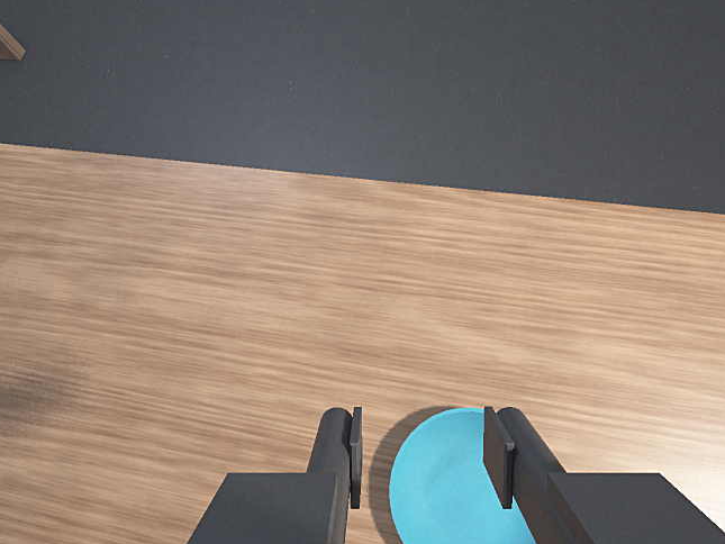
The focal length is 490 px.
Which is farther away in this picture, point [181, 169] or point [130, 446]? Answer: point [181, 169]
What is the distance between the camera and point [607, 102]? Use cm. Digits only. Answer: 148.0
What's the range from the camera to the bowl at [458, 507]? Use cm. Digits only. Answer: 36.0
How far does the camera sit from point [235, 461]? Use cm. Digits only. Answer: 39.6
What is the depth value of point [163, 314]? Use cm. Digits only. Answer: 45.5
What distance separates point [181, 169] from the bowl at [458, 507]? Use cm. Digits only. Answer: 41.7
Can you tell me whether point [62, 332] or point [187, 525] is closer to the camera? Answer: point [187, 525]
